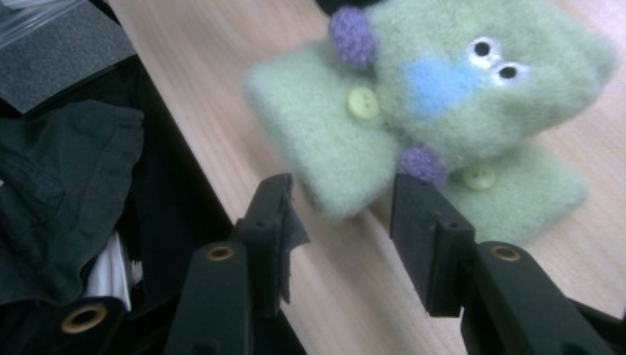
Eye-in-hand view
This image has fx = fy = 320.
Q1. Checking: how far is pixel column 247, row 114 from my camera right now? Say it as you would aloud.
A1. Fifteen centimetres.

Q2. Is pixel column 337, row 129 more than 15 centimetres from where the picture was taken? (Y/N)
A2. N.

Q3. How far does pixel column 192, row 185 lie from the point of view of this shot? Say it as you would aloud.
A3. Twenty-one centimetres.

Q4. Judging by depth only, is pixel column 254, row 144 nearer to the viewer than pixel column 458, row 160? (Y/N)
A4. N.

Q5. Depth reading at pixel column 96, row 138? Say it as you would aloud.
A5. Twenty-four centimetres.

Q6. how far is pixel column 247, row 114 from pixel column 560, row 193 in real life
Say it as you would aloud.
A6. Thirteen centimetres.

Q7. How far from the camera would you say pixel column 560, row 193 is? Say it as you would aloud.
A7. Twelve centimetres.

